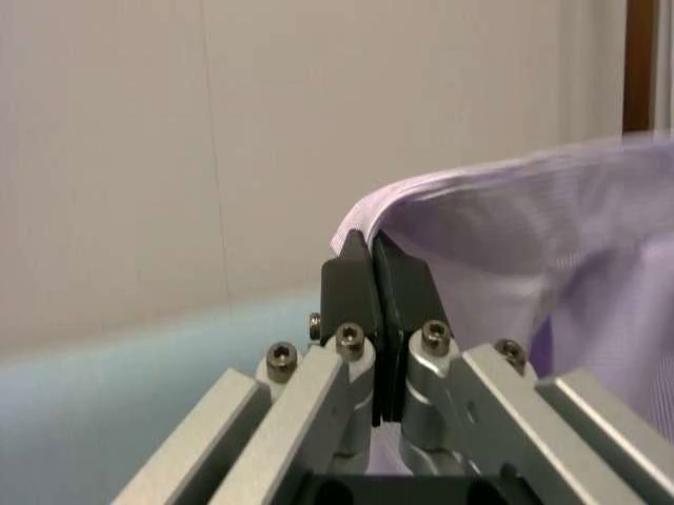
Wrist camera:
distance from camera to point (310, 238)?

55.7 centimetres

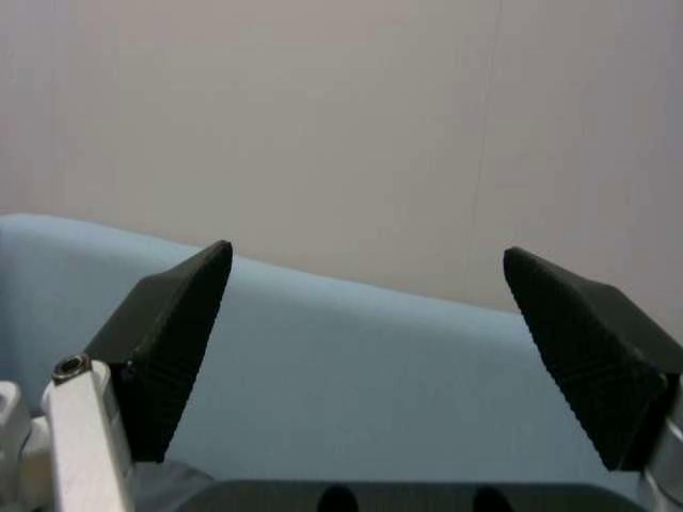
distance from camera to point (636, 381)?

7.2 centimetres

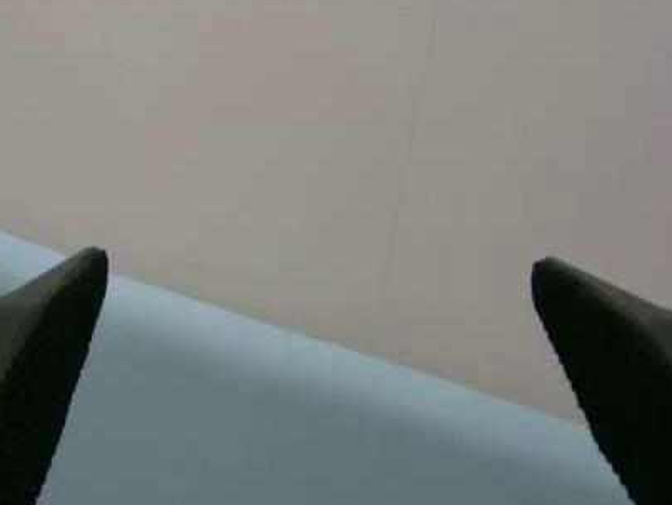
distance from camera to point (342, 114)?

45.9 centimetres

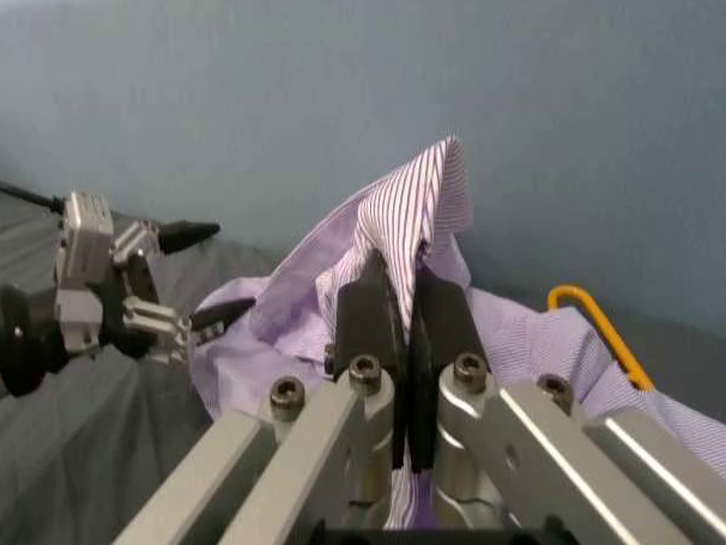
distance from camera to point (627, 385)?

32.9 centimetres

